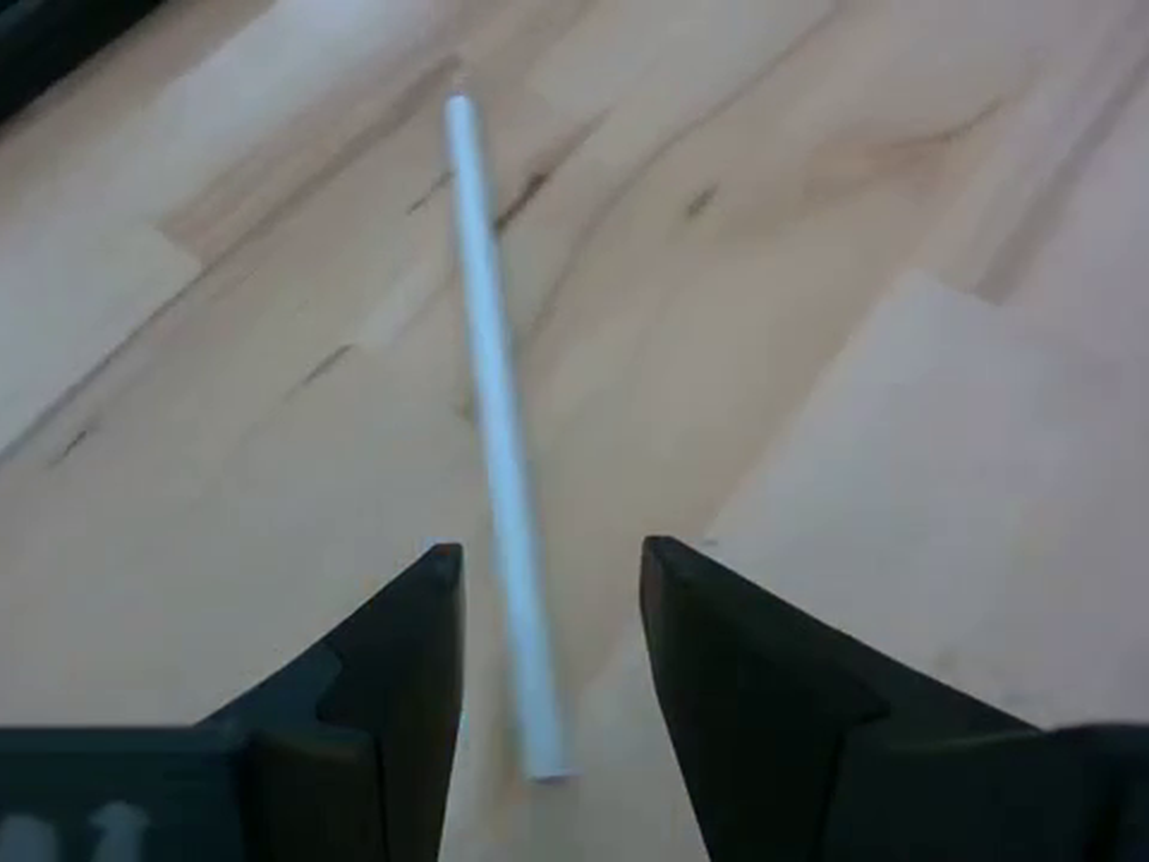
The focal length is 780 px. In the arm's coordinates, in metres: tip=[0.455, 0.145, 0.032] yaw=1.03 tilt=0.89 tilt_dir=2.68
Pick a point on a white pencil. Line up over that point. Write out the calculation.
White pencil: pixel (520, 549)
Spot straight below the gripper: (553, 642)
Error right in the picture ≈ -0.006 m
Error up in the picture ≈ 0.017 m
Picture right, in the arm's axes = (cos(yaw), sin(yaw)) = (cos(1.03), sin(1.03)) = (0.515, 0.857)
Picture up, in the arm's axes = (-sin(yaw), cos(yaw)) = (-0.857, 0.515)
Move = error right · picture right + error up · picture up = -0.006 · (0.515, 0.857) + 0.017 · (-0.857, 0.515) = (-0.018, 0.004) m
New position = tip + move = (0.455, 0.145) + (-0.018, 0.004) = (0.437, 0.149) m
Distance to move = √((-0.018)² + 0.004²) = 0.018 m
Lined up before the move (within 0.02 m)? 0.018 < 0.02, so yes
